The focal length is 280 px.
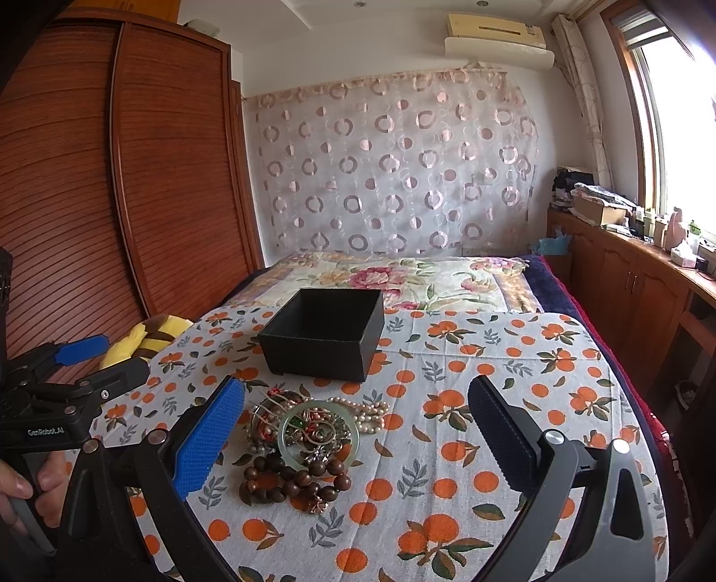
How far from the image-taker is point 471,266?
4.179 ft

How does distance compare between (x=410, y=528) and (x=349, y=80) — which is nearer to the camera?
(x=410, y=528)

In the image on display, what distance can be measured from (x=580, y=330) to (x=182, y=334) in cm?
67.6

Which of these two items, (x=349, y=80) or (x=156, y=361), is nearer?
(x=156, y=361)

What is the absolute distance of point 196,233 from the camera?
1.018 meters

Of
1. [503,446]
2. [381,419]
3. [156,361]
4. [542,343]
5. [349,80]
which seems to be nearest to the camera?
[503,446]

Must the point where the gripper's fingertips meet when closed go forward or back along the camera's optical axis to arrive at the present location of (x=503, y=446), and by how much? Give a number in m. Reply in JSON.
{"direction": "back", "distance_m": 0.059}

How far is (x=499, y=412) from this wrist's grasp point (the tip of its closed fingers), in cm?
6.9

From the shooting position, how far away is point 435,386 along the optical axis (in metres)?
0.279

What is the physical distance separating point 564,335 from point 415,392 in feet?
0.799

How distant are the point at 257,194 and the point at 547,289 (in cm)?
227.9

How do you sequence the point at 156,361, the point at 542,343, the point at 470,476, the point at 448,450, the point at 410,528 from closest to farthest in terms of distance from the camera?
1. the point at 410,528
2. the point at 470,476
3. the point at 448,450
4. the point at 542,343
5. the point at 156,361

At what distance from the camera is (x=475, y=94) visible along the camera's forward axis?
4.873ft

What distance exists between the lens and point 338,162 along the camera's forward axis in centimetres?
197.5

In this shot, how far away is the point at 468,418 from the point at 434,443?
4.4 cm

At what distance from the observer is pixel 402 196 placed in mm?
2003

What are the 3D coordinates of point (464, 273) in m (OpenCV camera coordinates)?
(0.504, -0.136, 1.221)

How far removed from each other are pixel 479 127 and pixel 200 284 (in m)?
2.078

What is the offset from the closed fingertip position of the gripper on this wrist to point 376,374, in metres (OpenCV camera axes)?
(0.022, 0.046, 0.182)

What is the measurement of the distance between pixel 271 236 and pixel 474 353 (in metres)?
2.334

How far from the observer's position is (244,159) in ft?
6.573

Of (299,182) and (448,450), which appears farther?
(299,182)

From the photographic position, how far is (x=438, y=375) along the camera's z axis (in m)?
0.295

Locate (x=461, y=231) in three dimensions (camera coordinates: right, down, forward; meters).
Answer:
(0.824, -0.560, 2.018)

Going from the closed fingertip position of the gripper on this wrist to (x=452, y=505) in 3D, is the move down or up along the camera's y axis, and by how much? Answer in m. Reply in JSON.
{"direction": "down", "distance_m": 0.118}

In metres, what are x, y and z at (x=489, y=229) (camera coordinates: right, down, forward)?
(1.042, -0.566, 1.930)

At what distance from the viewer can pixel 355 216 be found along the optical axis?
7.049ft
